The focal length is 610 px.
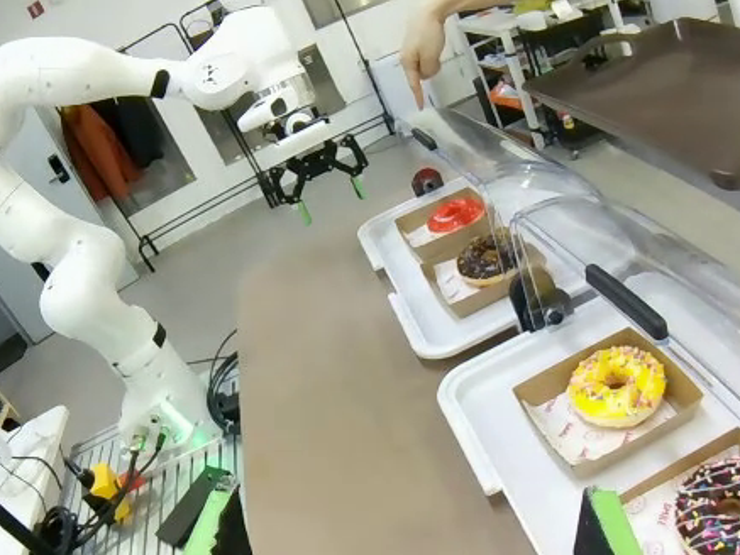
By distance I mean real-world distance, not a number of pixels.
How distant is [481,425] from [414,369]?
0.15 metres

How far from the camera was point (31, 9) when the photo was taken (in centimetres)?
338.3

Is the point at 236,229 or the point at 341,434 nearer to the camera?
the point at 341,434

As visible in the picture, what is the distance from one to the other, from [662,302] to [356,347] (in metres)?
0.50

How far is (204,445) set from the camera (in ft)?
3.35

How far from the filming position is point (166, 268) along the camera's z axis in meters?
3.91

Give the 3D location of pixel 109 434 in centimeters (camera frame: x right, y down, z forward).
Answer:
(-56.4, 32.7, 121.2)

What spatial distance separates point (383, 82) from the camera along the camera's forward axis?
398.5 cm

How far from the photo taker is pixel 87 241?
0.94 meters

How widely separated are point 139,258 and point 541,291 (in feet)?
13.02

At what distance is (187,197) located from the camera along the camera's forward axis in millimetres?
4175

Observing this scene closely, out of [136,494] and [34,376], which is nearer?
[136,494]

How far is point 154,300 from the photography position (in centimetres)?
356.8

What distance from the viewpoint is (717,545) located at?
0.36 meters

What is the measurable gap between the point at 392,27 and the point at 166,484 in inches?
145.70

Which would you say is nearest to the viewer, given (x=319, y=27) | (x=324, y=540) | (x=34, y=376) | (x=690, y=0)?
(x=324, y=540)

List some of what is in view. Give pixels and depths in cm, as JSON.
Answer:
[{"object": "desk", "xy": [347, 423], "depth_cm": 70.8}]

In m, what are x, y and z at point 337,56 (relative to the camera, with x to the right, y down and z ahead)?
(-0.222, -1.508, 4.011)
